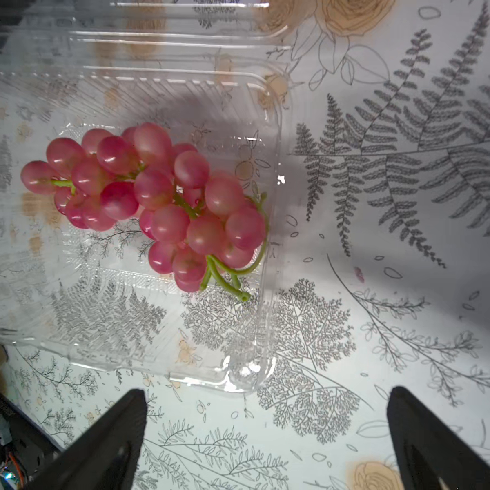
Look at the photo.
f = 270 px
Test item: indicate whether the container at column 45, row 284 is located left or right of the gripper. That's left.
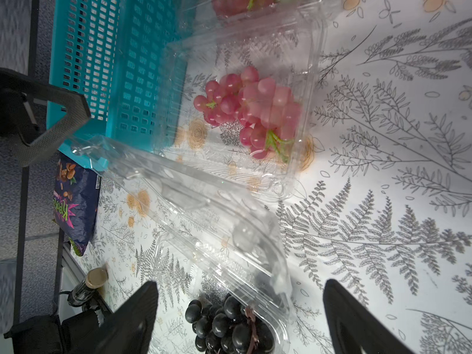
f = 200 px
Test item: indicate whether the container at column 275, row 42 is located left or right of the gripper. That's right.
